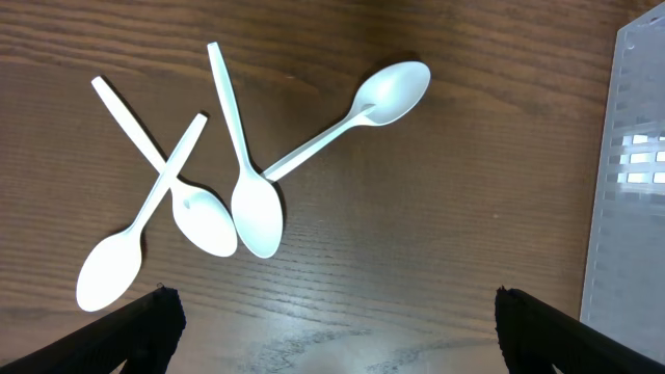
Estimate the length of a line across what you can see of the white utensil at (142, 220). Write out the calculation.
Physical size ≈ 16.1 cm
Edge pixels: (83, 309), (200, 134)
Size in pixels = sqrt((200 - 83)^2 + (309 - 134)^2) = 211 px
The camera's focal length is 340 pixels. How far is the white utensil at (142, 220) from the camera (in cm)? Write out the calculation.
Depth = focal length * physical size / size in pixels = 340 * 16.1 / 211 = 25.9 cm
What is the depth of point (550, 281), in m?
0.268
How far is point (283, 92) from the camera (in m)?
0.260
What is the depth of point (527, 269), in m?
0.267
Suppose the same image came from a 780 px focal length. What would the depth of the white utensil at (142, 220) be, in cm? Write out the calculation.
Depth = focal length * physical size / size in pixels = 780 * 16.1 / 211 = 59.5 cm
